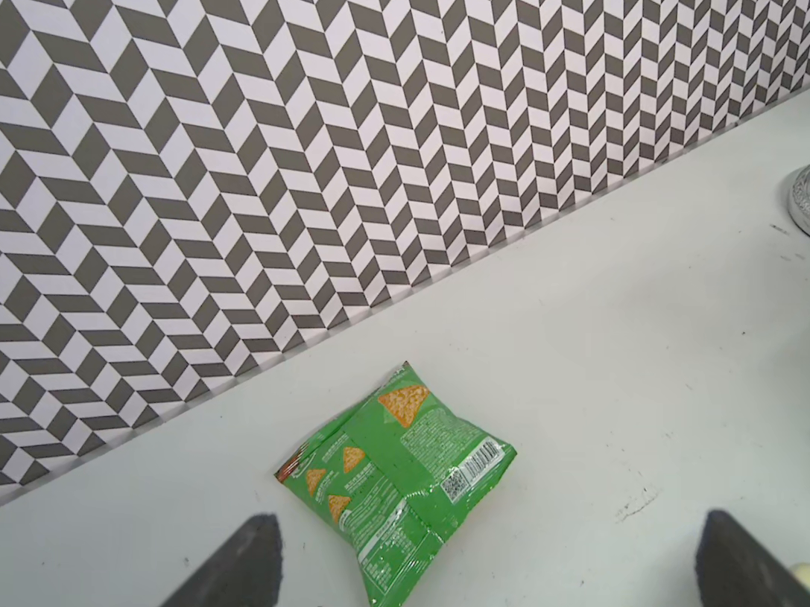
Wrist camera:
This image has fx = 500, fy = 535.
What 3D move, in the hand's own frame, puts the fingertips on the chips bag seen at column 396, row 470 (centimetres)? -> left by 4.4, down by 20.8, forward by 18.3
